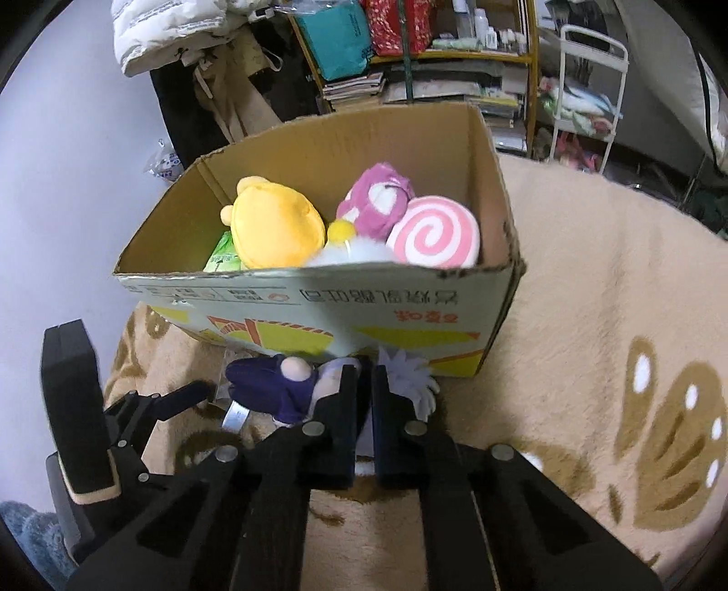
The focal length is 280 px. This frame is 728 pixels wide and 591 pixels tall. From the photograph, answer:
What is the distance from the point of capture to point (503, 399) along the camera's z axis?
15.8 centimetres

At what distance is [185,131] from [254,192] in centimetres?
79.0

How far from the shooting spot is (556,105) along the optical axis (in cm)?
45.4

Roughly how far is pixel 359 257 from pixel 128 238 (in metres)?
1.112

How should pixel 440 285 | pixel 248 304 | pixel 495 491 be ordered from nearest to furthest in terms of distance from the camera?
pixel 495 491, pixel 440 285, pixel 248 304

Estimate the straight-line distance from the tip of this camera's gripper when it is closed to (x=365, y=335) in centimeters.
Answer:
2.1

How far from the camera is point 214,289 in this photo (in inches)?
4.47

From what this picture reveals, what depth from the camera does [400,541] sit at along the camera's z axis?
129mm

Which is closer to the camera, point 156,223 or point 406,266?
point 406,266

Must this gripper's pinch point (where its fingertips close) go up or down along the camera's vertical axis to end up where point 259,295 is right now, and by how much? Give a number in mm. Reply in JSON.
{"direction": "up", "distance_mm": 39}

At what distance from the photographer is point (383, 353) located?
140 mm

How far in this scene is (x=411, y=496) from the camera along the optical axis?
0.143 metres

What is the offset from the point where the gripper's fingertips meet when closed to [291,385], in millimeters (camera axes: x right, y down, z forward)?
(-40, 9, 15)

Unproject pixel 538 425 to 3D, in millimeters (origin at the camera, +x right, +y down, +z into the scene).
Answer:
(114, 80, 143)

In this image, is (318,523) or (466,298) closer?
(466,298)

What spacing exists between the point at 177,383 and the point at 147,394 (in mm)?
64

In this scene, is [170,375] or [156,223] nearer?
[156,223]

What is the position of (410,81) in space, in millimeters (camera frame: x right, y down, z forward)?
(127, -591, 574)

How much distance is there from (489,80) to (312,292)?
963 mm

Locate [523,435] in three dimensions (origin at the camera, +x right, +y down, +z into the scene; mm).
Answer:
(102, 85, 143)

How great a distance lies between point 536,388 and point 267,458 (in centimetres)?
16.7

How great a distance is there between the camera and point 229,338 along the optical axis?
0.188m

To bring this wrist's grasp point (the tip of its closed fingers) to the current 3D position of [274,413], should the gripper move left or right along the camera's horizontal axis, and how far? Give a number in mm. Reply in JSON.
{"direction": "left", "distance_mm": 53}

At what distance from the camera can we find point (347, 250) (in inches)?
5.65

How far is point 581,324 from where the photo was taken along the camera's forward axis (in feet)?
0.533

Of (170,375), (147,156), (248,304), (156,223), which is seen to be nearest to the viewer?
(248,304)

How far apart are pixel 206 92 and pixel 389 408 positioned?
0.979 m
